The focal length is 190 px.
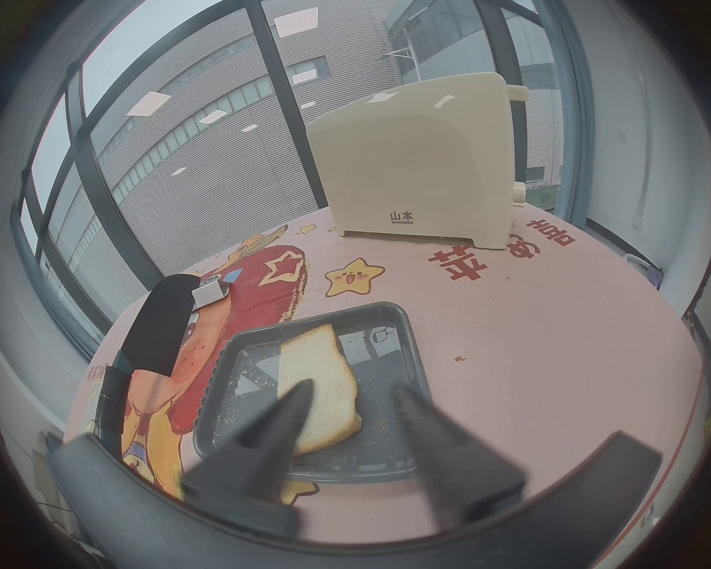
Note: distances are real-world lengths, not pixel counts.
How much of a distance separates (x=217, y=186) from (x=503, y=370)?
1182 millimetres

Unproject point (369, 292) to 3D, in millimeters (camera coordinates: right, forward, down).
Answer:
(13, 176, 6)

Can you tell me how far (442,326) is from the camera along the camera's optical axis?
0.416 ft

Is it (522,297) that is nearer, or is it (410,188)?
(522,297)

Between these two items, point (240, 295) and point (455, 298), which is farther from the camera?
point (240, 295)

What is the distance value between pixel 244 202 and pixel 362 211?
0.894 m

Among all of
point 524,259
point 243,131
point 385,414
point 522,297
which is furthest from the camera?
point 243,131

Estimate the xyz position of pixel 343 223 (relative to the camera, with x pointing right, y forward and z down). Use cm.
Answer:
(-1.5, 26.4, -8.7)

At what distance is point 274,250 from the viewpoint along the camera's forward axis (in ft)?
1.065

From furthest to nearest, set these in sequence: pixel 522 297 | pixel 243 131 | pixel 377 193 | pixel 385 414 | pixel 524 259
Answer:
pixel 243 131 → pixel 377 193 → pixel 524 259 → pixel 522 297 → pixel 385 414

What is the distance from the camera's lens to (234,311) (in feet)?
0.710

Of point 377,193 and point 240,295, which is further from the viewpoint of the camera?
point 240,295

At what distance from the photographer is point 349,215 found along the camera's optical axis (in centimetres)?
24.8

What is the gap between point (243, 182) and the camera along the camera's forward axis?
0.790 metres

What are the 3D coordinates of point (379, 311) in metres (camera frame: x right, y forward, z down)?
(0.018, 0.132, 0.018)

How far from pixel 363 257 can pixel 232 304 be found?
0.600 feet

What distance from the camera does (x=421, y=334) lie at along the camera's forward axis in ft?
0.418

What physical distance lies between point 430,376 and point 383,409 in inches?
1.71

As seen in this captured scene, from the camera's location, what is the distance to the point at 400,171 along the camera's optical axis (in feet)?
0.559

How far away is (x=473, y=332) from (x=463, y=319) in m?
0.013

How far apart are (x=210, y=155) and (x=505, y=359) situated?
122.5cm

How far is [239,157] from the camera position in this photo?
729 millimetres

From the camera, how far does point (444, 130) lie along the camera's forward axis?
0.124 metres
